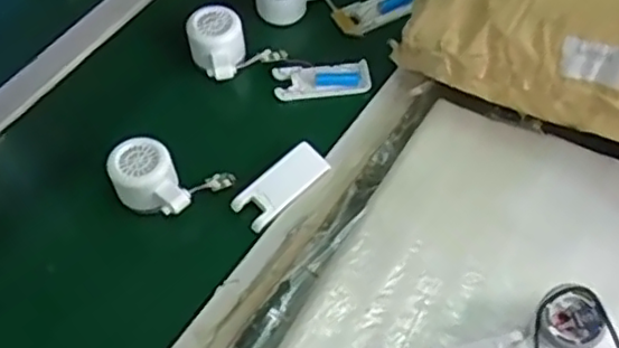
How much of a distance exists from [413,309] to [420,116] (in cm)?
22.8

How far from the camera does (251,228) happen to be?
27.18 inches

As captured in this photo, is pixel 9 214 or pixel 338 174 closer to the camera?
pixel 338 174

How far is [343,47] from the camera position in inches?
32.16

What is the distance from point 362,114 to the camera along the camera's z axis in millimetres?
752

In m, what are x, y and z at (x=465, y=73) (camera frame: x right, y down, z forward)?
(0.157, -0.101, 0.706)

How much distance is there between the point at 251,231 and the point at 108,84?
25.5 cm

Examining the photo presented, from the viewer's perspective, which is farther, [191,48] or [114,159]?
[191,48]

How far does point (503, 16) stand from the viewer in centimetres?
65.1

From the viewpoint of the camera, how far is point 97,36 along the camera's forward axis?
0.824 meters

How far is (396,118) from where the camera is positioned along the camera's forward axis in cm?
74.7

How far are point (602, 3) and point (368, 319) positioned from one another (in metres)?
0.344

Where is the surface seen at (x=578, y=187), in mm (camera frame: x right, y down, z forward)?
(281, 14, 718)

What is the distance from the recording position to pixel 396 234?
0.667 meters

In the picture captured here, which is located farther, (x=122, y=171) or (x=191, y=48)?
(x=191, y=48)

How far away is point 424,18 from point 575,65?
0.153m

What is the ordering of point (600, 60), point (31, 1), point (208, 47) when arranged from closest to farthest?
point (600, 60), point (208, 47), point (31, 1)

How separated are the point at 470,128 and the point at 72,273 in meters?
0.479

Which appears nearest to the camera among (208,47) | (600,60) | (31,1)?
(600,60)

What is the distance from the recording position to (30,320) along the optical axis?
81.0cm

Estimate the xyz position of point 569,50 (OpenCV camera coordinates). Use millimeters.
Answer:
(237, -112, 636)

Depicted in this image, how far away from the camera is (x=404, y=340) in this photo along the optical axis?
2.000 feet

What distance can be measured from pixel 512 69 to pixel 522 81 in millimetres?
15
